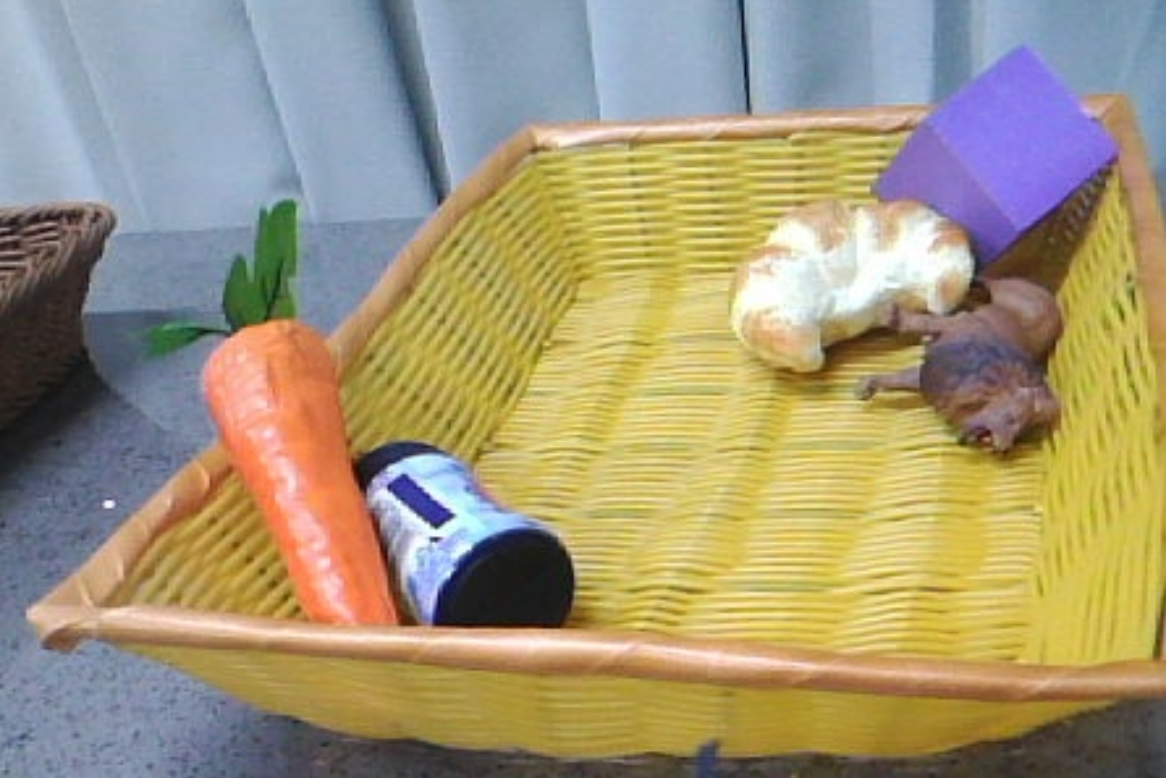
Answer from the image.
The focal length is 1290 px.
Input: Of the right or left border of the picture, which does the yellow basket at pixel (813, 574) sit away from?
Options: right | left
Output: left
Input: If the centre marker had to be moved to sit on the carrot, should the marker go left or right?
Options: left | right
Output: left
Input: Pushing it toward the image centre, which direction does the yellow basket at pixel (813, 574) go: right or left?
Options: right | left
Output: left
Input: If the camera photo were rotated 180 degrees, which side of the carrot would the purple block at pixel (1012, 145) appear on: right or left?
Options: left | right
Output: left
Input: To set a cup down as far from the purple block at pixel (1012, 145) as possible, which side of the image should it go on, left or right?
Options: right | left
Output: left
